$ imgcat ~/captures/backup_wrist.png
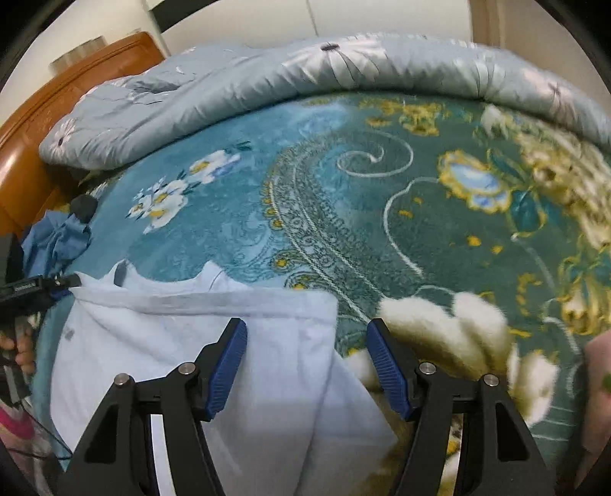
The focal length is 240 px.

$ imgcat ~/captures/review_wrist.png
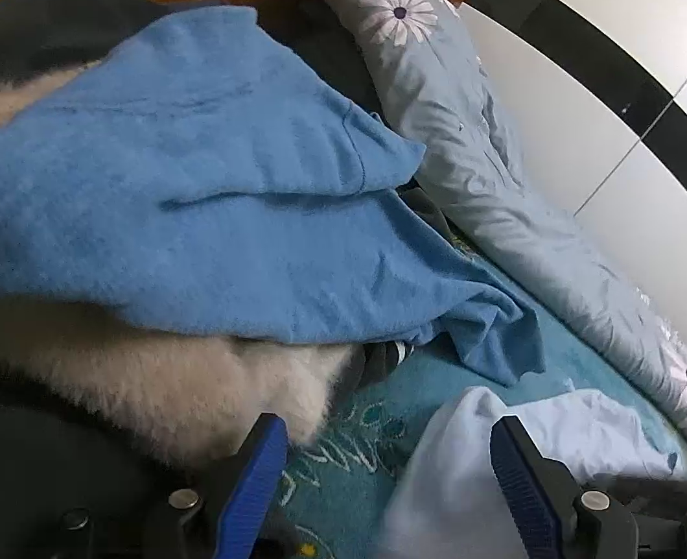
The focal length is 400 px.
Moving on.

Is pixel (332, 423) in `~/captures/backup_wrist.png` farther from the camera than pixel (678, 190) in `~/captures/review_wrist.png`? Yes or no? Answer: no
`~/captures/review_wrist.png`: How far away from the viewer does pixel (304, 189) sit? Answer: approx. 0.185 metres
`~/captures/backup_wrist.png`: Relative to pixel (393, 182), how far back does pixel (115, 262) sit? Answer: approx. 0.070 metres
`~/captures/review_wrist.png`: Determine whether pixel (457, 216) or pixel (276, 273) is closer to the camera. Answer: pixel (276, 273)
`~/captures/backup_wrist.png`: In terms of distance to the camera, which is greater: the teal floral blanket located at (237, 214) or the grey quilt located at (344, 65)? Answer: the grey quilt
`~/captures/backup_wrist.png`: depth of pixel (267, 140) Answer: approx. 0.274 metres
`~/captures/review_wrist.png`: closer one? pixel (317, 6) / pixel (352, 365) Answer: pixel (352, 365)
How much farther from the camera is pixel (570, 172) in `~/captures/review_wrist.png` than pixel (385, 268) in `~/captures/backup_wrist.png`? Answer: 1.372 metres
